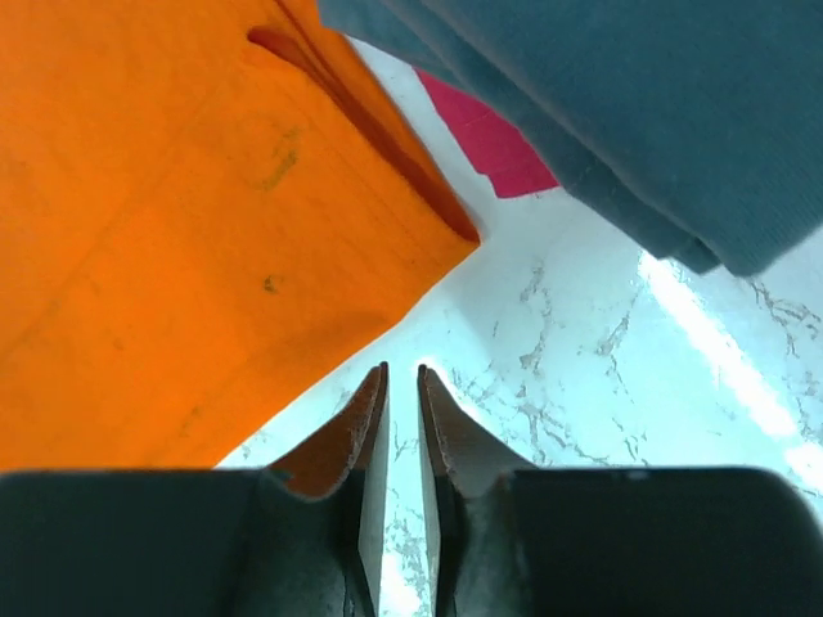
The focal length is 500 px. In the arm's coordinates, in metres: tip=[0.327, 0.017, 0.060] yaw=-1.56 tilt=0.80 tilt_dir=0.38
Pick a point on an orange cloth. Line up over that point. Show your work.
Orange cloth: pixel (167, 192)
Spot straight below the gripper: (448, 347)
Error right in the image ≈ -0.129 m
Error up in the image ≈ 0.063 m
Image right, in the arm's axes = (cos(yaw), sin(yaw)) = (cos(-1.56), sin(-1.56)) = (0.011, -1.000)
Image up, in the arm's axes = (-sin(yaw), cos(yaw)) = (1.000, 0.011)
Move = error right × image right + error up × image up = -0.129 × (0.011, -1.000) + 0.063 × (1.000, 0.011) = (0.062, 0.130) m
New position = tip + move = (0.327, 0.017) + (0.062, 0.130) = (0.389, 0.147) m
Length of the move = √(0.062² + 0.130²) = 0.144 m
Already lined up (within 0.02 m)? 0.144 ≥ 0.02, so no
